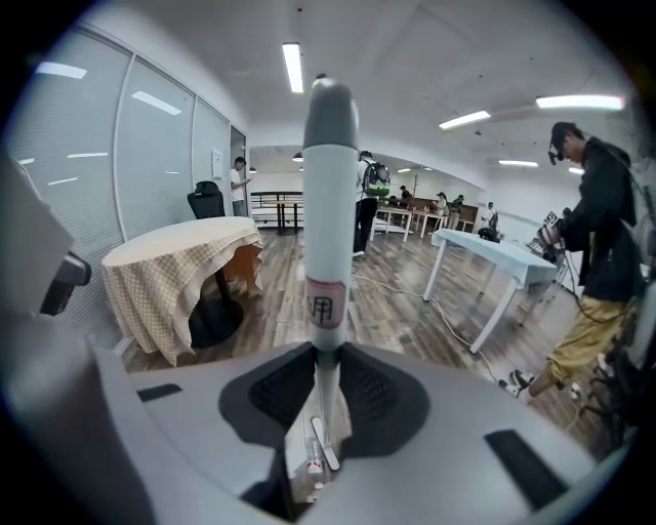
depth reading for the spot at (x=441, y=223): 417 cm
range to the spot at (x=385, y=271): 207 cm
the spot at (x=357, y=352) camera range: 9 cm
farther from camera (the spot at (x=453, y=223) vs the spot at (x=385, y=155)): The spot at (x=453, y=223)
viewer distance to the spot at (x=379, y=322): 121 cm
